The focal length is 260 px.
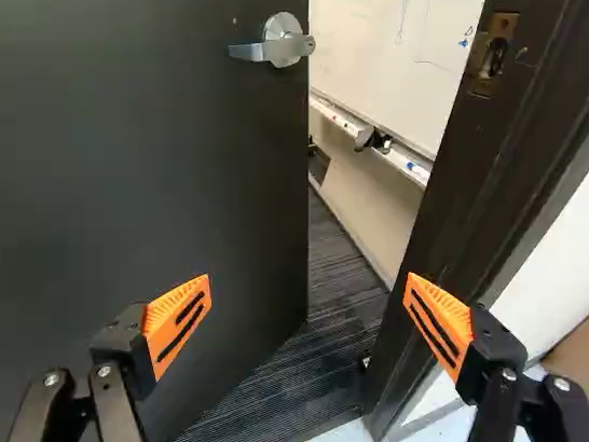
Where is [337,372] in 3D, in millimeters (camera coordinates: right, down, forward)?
(164, 586, 982)

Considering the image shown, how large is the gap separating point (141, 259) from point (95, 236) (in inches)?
3.48

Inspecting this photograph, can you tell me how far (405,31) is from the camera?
28.78 inches

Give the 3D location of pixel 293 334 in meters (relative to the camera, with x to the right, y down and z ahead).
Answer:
(-0.003, 0.489, 1.100)

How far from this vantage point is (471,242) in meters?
0.31

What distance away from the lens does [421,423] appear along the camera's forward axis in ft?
2.62

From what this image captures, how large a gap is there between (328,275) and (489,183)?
3.691 ft

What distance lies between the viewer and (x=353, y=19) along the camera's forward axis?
961 mm

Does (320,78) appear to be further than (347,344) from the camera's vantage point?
Yes

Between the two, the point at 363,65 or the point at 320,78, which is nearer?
the point at 363,65

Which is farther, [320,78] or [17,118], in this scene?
[320,78]

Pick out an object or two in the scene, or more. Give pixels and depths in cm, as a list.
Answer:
- dark door (132,168): 39.8 cm

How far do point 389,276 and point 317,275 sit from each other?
364 mm

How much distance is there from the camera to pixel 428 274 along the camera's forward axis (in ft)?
1.27

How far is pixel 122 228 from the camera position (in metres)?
0.42

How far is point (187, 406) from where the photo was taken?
782 mm

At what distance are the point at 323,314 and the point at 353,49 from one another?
1.12m

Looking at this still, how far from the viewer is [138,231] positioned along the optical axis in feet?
1.46
